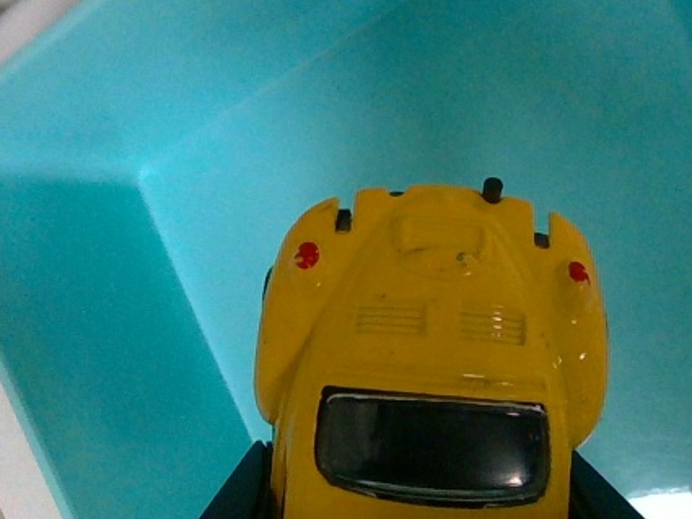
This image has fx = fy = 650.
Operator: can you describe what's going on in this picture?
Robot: a yellow toy car is seen from above, with its rear end pointing up in the frame and black gripper fingers on either side of it near the bottom. behind it is the inside of a turquoise container with smooth, plain walls. a bit of a pale surface shows at the left edge.
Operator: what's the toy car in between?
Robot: two black gripper fingers
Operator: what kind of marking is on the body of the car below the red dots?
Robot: there are two sets of thin horizontal ridges, like little vents, side by side above the dark window.
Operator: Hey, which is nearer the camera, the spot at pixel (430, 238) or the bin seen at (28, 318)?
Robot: the spot at pixel (430, 238)
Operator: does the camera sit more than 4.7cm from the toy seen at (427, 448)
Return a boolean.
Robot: true
